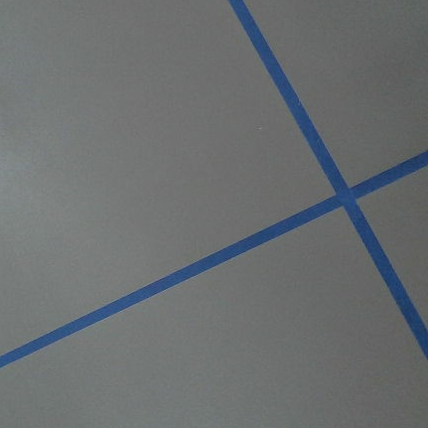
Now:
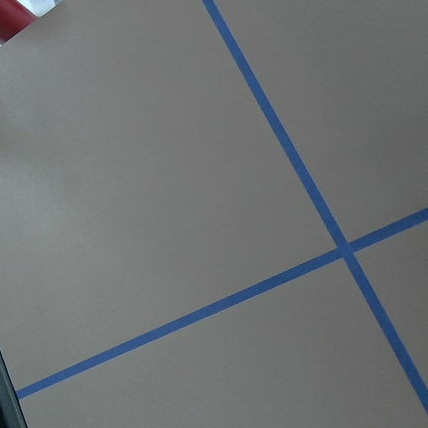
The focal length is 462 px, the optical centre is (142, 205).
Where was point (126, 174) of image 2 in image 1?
[82, 115]
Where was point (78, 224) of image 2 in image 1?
[27, 178]
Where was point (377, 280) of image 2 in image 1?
[384, 231]
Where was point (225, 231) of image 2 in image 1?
[203, 180]
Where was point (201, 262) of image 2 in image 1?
[174, 218]
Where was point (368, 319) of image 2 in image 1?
[373, 276]
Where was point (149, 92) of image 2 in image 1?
[106, 13]
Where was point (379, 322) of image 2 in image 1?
[385, 279]
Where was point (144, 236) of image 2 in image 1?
[106, 189]
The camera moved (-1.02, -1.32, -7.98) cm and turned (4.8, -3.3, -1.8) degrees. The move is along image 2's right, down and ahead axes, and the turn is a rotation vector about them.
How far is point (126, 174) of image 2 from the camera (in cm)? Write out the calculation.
In image 1: (82, 115)
Lens distortion: small
With the camera's turn undone = (82, 115) rotated by (-4.8, 3.3, 1.8) degrees = (112, 154)
Shift in y = 154 - 174 = -20 px
Pixels from centre = 154 - 205 = -51 px
Depth = (focal length × move down - pixels from centre × move ahead) / shift = (462 × (-1.32) - (-51) × (-7.98)) / (-20) = (-609.84 - 406.98) / (-20) = -1016.82 / (-20) = 50.8 cm
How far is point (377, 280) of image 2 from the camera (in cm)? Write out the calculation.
In image 1: (384, 231)
Lens distortion: small
With the camera's turn undone = (384, 231) rotated by (-4.8, 3.3, 1.8) degrees = (420, 280)
Shift in x = 420 - 377 = 43 px
Pixels from centre = 420 - 142 = 278 px
Depth = (focal length × move right - pixels from centre × move ahead) / shift = (462 × (-1.02) - 278 × (-7.98)) / 43 = (-471.24 - (-2218.44)) / 43 = 1747.2 / 43 = 40.6 cm
